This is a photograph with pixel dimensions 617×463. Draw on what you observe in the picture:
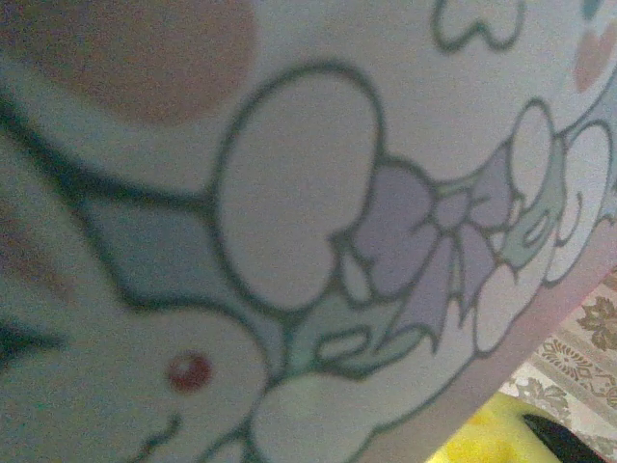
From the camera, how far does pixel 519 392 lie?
0.52m

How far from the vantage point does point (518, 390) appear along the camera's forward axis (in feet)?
1.70

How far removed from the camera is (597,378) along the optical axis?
0.47m

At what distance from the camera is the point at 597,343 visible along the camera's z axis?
472 millimetres

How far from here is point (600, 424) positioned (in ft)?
1.52

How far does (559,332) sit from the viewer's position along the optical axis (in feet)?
1.63

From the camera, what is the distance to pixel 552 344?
1.640ft
